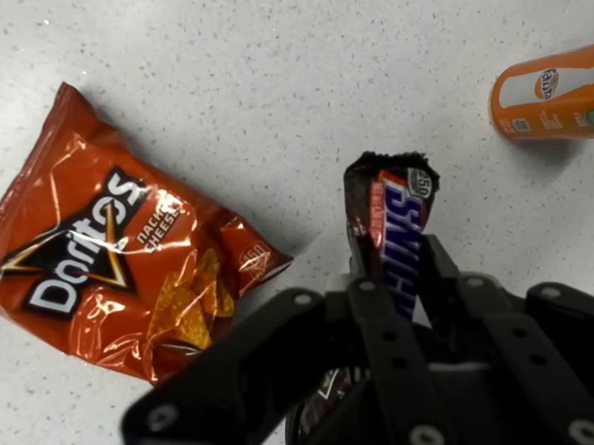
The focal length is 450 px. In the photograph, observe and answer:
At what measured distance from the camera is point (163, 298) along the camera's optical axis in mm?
239

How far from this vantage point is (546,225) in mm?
356

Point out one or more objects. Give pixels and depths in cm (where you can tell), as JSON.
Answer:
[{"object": "bowl", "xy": [291, 423]}, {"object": "dark shiny wrapper", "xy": [330, 390]}, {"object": "bar", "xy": [393, 216], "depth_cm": 16.0}]

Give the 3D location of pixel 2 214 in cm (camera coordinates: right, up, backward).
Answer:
(-15.1, 0.4, -23.9)

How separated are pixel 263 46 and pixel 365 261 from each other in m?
0.182

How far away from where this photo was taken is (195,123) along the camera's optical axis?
0.900 ft

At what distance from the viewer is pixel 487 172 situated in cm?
33.4

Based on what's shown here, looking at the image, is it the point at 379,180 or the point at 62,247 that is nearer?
the point at 379,180

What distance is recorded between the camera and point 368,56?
0.297 m

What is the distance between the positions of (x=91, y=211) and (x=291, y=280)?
130mm

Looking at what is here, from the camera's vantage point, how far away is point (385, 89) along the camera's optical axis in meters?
0.303

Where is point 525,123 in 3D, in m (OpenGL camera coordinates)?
(0.154, 0.066, -0.300)

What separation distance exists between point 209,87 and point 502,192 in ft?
0.744

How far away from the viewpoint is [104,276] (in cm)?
23.7

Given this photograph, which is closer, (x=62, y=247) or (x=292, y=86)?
(x=62, y=247)

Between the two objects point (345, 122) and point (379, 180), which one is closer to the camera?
point (379, 180)

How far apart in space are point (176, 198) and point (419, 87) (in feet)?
0.597

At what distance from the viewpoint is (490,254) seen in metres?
0.345
